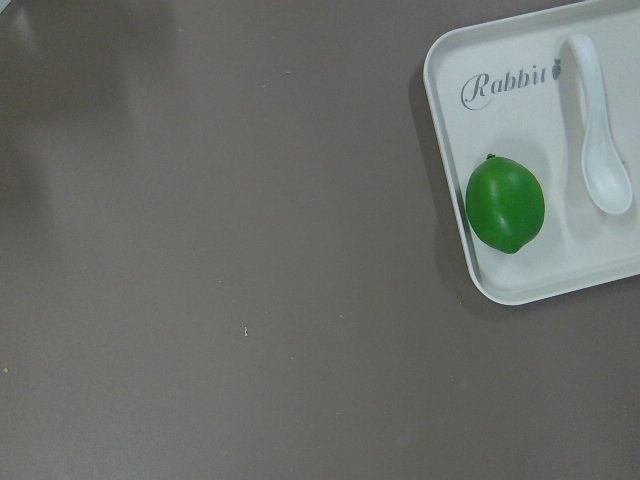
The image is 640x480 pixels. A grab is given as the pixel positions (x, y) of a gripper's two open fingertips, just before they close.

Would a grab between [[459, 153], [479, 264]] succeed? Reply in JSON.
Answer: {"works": false, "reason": "slips"}

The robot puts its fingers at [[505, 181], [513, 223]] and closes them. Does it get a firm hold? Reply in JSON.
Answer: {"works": false, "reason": "too_narrow"}

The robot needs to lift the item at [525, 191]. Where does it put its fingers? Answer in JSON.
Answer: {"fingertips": [[489, 260], [502, 149]]}

